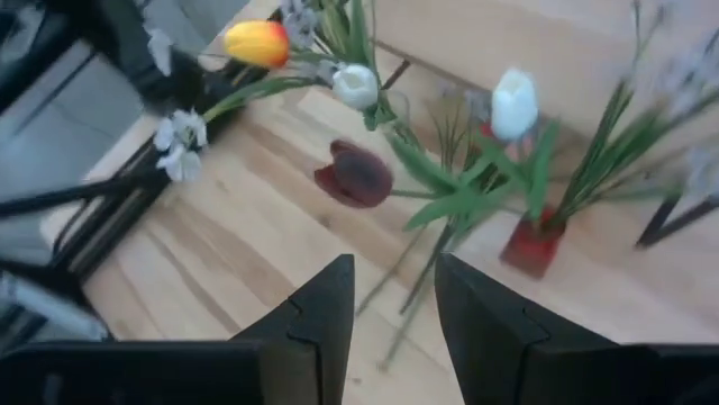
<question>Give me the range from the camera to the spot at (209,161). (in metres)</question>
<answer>Maybe 0.617 m.</answer>
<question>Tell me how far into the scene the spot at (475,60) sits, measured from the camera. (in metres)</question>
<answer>The depth is 0.374 m.</answer>
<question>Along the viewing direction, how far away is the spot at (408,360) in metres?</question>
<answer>Estimated at 0.422 m.</answer>
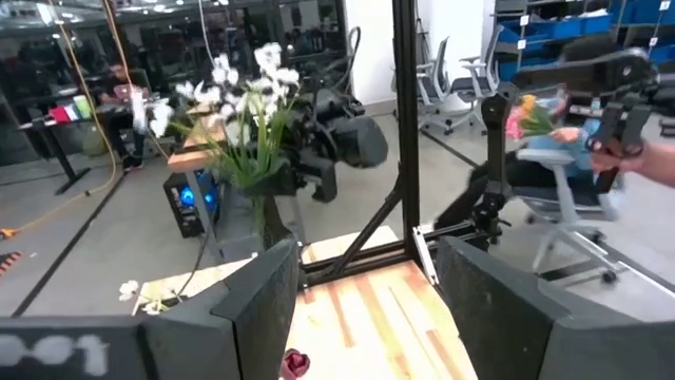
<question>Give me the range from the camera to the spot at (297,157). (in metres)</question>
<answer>Maybe 0.508 m.</answer>
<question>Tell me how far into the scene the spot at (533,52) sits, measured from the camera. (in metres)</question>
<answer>The depth is 4.828 m.</answer>
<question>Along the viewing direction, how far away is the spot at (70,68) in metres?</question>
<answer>Estimated at 4.032 m.</answer>
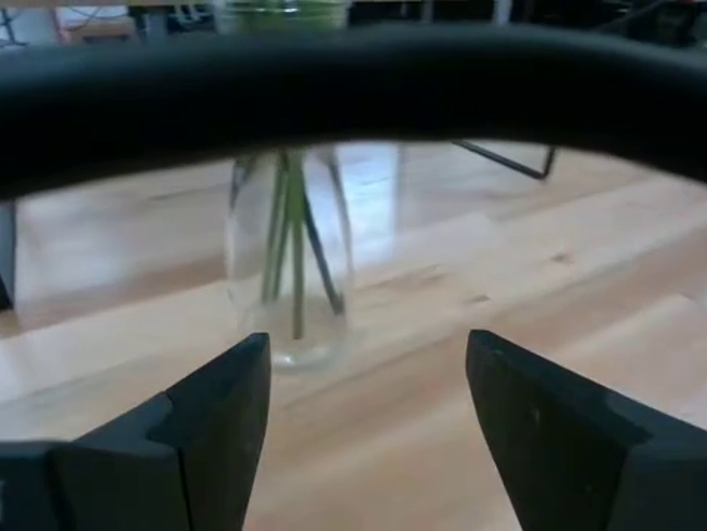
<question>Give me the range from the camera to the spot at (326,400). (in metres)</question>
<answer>Maybe 0.201 m.</answer>
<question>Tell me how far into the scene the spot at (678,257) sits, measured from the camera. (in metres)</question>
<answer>The depth is 0.319 m.</answer>
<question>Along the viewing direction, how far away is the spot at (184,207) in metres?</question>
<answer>Estimated at 0.346 m.</answer>
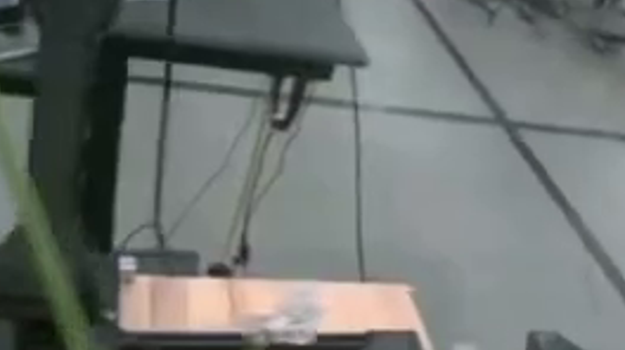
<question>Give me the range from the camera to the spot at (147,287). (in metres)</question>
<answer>Maybe 0.858 m.</answer>
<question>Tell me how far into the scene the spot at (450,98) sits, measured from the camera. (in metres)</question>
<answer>The depth is 3.497 m.</answer>
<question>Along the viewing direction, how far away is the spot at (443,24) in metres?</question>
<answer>Estimated at 4.252 m.</answer>
